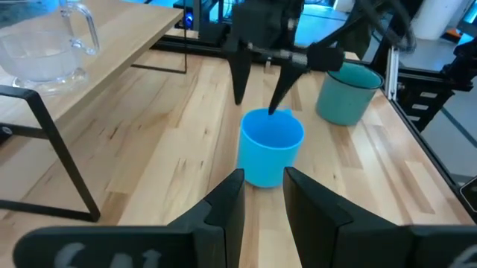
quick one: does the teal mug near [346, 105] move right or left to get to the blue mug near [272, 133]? left
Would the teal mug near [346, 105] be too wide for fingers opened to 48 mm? Yes.
